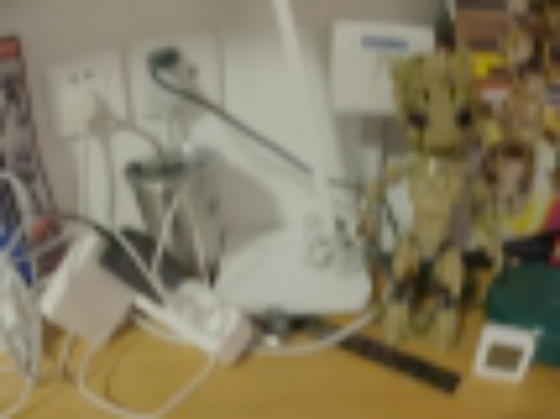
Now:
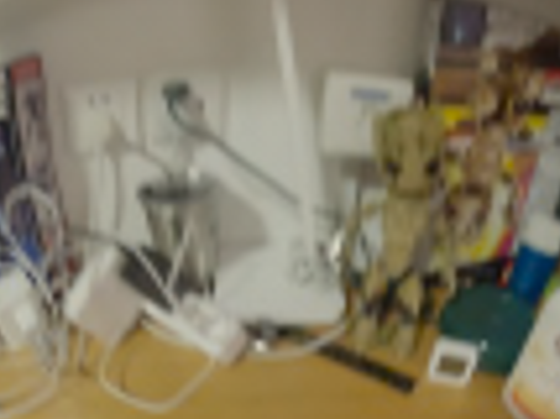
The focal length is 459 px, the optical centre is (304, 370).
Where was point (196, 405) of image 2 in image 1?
[190, 414]
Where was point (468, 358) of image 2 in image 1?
[523, 348]
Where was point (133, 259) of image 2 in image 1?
[114, 243]
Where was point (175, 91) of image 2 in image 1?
[161, 58]
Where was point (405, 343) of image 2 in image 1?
[445, 332]
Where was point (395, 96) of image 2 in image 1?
[413, 45]
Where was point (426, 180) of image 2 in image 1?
[458, 134]
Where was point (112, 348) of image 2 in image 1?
[96, 349]
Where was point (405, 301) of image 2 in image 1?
[443, 280]
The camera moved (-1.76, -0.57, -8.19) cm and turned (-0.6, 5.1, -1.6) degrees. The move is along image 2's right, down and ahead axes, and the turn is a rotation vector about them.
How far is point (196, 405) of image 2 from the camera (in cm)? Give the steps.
In image 1: (190, 414)
Lens distortion: small
Corrected for the turn = (190, 414) rotated by (0.6, -5.1, 1.6) degrees = (144, 406)
Parallax in x = 144 - 196 = -52 px
Pixels from centre = 144 - 304 = -160 px
Depth = (focal length * move right - pixels from centre * move ahead) / parallax = (459 * (-1.76) - (-160) * (-8.19)) / (-52) = (-807.84 - 1310.4) / (-52) = -2118.24 / (-52) = 40.7 cm
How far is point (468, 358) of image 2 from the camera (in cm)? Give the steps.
In image 1: (523, 348)
Lens distortion: too large to triangulate
Depth: about 42.9 cm
